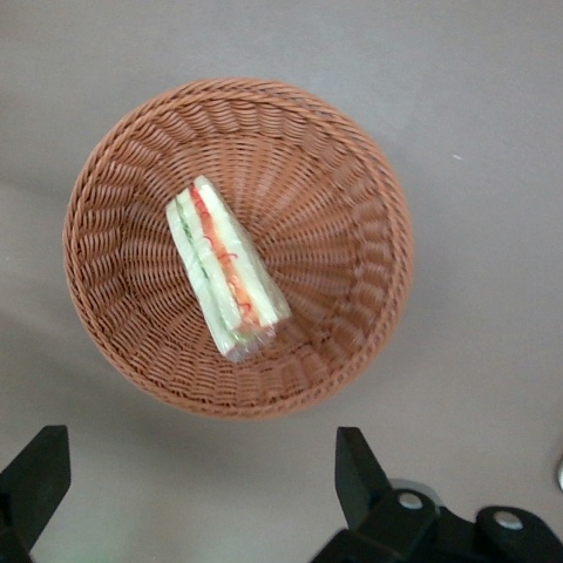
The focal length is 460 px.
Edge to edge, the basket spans 28.9 cm.
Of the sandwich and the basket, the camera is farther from the basket.
